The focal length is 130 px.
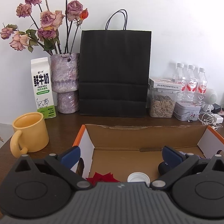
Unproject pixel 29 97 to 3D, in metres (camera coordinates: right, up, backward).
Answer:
(-0.461, 0.080, -0.608)

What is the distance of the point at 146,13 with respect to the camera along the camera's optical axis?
42.9cm

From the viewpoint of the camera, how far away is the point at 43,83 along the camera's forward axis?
1.359ft

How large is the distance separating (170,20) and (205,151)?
550 mm

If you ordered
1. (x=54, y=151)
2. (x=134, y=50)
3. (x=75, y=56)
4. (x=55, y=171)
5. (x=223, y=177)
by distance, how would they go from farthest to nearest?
(x=75, y=56)
(x=134, y=50)
(x=54, y=151)
(x=55, y=171)
(x=223, y=177)

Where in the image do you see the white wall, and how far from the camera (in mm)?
(191, 43), 459 mm

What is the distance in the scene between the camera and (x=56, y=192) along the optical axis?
0.162ft

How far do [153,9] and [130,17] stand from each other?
11.8cm

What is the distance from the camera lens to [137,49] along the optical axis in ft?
1.313

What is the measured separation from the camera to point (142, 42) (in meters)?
0.389

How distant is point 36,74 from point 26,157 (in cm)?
40.8

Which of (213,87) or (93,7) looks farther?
(213,87)

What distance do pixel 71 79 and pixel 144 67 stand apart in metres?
0.269

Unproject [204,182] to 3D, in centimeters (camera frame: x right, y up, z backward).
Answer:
(4.9, -3.8, -4.7)

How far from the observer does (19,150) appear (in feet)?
0.769

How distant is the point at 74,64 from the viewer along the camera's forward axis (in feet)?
1.458

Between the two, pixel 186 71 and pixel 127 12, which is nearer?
pixel 127 12

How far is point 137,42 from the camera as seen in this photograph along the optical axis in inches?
15.42
